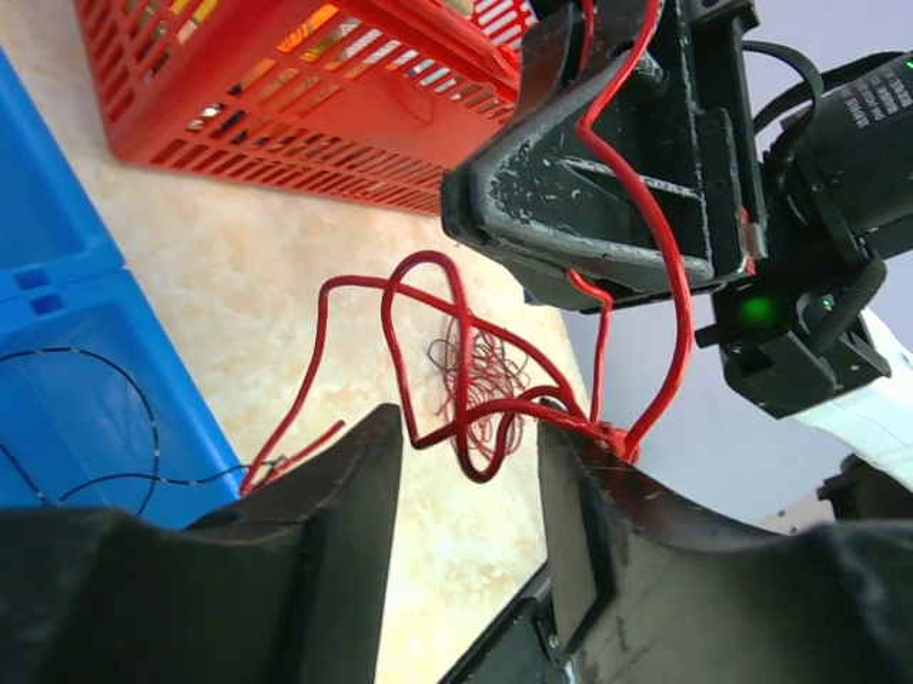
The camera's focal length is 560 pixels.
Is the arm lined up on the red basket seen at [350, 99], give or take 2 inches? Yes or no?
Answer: no
